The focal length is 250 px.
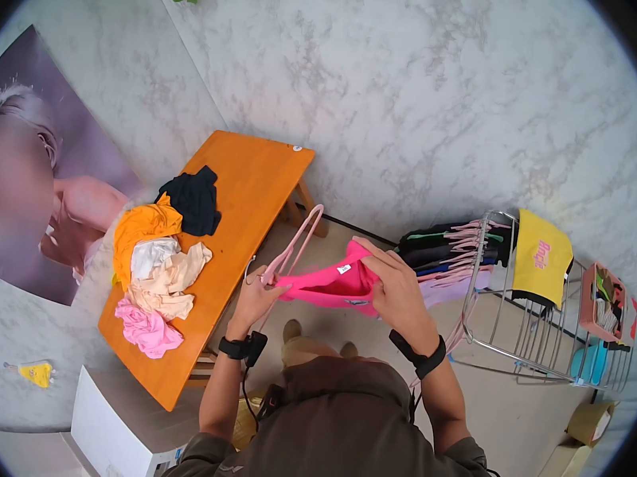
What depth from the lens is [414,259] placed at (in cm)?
77.9

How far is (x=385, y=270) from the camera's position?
298 millimetres

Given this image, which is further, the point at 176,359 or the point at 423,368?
the point at 176,359

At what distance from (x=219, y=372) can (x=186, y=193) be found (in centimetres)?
79.1

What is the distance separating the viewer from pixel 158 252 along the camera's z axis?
74.8 centimetres

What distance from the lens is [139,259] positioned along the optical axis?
2.380 ft

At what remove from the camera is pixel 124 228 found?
0.76 m

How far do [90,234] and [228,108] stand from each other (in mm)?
842

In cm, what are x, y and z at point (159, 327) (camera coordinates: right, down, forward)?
(-53.4, 30.1, 65.9)

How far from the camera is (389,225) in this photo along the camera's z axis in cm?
136.6

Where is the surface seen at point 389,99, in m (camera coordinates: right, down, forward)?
(0.226, -0.434, 0.653)

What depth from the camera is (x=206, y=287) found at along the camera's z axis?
0.77 m

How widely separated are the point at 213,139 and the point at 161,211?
17.55 inches

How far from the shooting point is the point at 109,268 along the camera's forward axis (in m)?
0.75

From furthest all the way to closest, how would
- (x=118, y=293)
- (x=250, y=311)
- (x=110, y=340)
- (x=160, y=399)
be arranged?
(x=118, y=293)
(x=110, y=340)
(x=160, y=399)
(x=250, y=311)

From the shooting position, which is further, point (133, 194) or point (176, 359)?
point (133, 194)

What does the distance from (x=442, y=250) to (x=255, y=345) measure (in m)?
0.65

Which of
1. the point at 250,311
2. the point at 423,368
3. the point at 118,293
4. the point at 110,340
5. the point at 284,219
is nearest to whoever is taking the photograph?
the point at 423,368

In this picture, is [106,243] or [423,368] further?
[106,243]

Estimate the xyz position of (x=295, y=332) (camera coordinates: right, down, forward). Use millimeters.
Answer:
(-130, 550, 1354)

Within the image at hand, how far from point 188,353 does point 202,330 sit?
0.10 meters

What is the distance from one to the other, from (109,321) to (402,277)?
1.13m

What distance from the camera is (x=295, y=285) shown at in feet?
1.49
